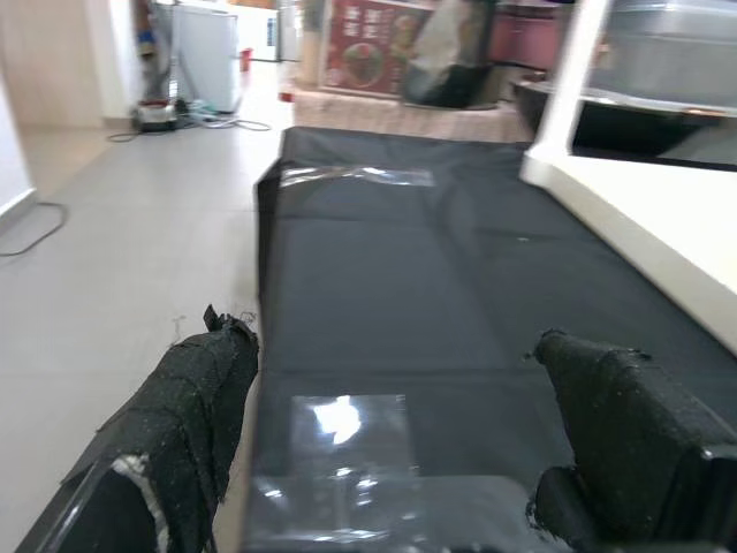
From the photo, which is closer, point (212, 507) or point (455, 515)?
point (212, 507)

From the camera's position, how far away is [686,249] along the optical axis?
1.327 feet

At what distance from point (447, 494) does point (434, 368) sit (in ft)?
0.279

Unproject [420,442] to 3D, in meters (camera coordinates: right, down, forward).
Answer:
(0.024, 0.080, 0.231)

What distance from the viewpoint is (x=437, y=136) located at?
1111 millimetres

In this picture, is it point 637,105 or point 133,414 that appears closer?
point 133,414

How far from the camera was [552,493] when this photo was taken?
3.48 inches

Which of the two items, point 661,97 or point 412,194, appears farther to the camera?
point 661,97

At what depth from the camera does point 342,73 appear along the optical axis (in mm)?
1053

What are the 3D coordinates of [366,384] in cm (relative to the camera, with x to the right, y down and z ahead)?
(-0.3, 5.8, 26.3)

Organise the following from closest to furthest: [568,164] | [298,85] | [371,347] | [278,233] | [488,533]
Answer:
[488,533] < [371,347] < [278,233] < [568,164] < [298,85]

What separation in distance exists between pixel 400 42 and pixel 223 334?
1.085m

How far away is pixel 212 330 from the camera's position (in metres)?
0.099

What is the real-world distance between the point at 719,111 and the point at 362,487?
86.3 centimetres

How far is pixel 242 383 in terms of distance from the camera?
9.3cm

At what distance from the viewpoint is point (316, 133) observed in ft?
2.402

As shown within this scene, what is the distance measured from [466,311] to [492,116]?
85.9 centimetres

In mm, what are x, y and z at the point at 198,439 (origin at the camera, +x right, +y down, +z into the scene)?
(-26, 24, 71)

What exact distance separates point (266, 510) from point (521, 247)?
33.5 cm

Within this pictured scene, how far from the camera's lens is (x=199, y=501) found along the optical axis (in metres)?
0.073

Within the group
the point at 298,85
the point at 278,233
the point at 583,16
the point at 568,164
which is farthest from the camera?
the point at 298,85

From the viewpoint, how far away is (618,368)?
0.079m

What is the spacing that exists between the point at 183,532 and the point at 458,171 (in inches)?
24.14
